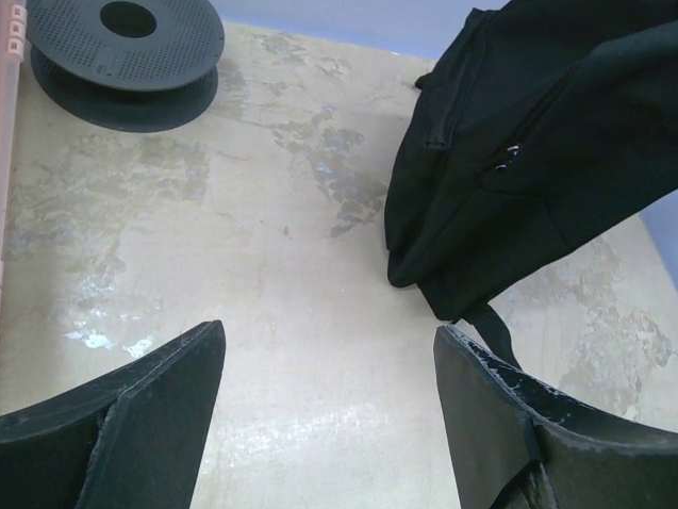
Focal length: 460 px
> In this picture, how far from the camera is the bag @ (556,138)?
Its depth is about 12.7 inches.
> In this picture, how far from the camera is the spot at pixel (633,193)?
Its depth is about 12.4 inches.
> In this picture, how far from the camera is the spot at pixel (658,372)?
Its depth is about 24.6 inches.
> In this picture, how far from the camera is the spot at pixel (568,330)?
Its depth is about 23.6 inches.
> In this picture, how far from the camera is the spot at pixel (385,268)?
Its depth is about 21.5 inches.
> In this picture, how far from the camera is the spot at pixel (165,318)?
Its depth is about 17.3 inches.
